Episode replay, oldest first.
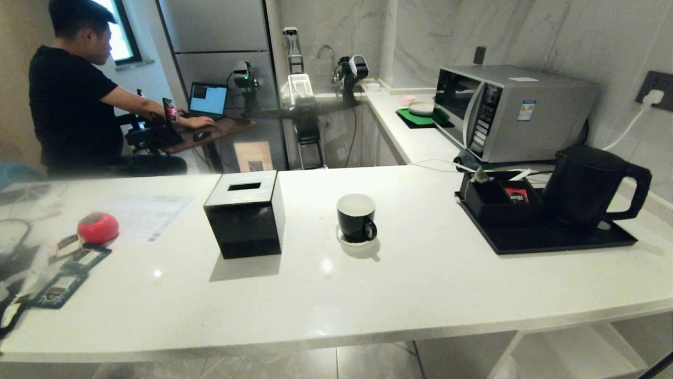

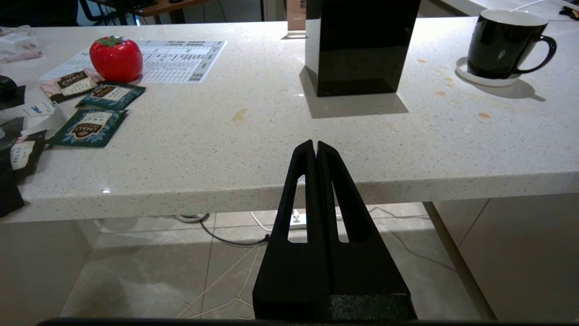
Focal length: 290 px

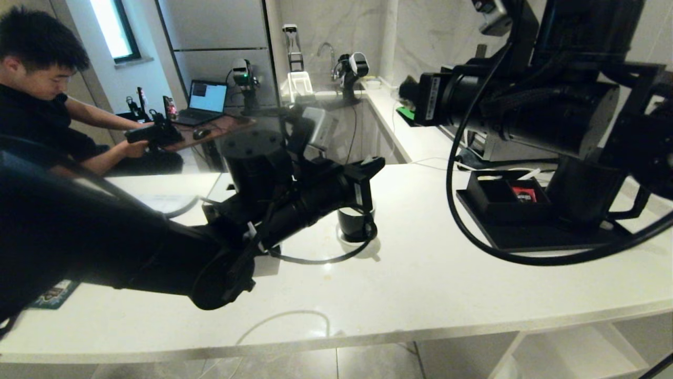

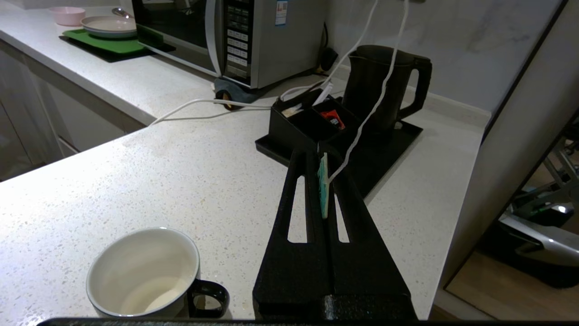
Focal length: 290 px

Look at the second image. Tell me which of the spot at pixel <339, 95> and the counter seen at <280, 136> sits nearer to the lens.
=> The counter seen at <280, 136>.
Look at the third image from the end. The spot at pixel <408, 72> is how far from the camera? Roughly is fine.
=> 55 centimetres.
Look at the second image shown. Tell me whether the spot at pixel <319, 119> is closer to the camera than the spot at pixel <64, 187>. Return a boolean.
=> False
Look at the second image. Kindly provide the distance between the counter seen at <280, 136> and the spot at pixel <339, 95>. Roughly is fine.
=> 15 centimetres.
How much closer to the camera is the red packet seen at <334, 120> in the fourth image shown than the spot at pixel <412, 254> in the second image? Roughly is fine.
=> 64 centimetres.
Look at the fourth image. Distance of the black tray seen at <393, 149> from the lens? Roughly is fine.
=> 62 centimetres.
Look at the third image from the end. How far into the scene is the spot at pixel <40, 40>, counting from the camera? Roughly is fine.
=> 70 centimetres.
